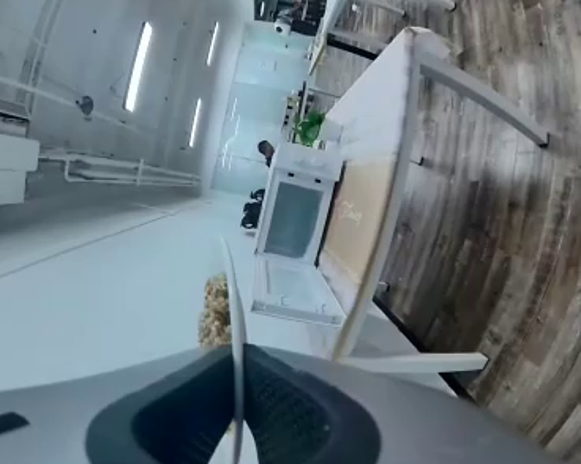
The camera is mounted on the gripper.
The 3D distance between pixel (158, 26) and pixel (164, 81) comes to 3.9 ft.
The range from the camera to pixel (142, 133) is 12.9 ft.
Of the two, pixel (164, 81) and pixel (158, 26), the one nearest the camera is pixel (158, 26).
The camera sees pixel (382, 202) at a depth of 1.9 ft.
